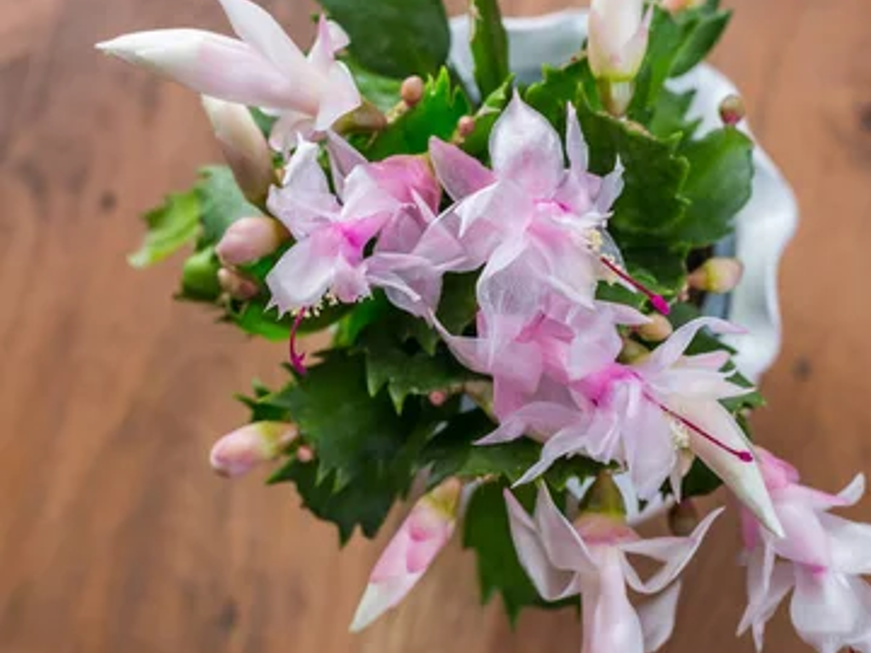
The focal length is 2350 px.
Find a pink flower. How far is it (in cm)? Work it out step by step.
Pixel: (652, 422)
Endpoints: (504, 419), (741, 431)
Apparent size = √((741 − 504)² + (431 − 419)²) = 237 px
Actual size ≈ 5.3 cm
Depth = focal length × actual size ÷ apparent size = 2350 × 5.3 ÷ 237 = 52.6 cm
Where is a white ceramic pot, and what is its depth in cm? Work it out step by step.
Pixel: (751, 223)
Endpoints: (538, 20), (780, 339)
Apparent size = √((780 − 538)² + (339 − 20)²) = 400 px
Actual size ≈ 11.8 cm
Depth = focal length × actual size ÷ apparent size = 2350 × 11.8 ÷ 400 = 69.3 cm
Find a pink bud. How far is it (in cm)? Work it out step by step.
Pixel: (410, 552)
Endpoints: (356, 630), (458, 480)
Apparent size = √((458 − 356)² + (630 − 480)²) = 181 px
Actual size ≈ 4.5 cm
Depth = focal length × actual size ÷ apparent size = 2350 × 4.5 ÷ 181 = 58.4 cm
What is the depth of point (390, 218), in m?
0.52
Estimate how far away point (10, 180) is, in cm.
84.0
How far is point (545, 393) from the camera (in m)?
0.53
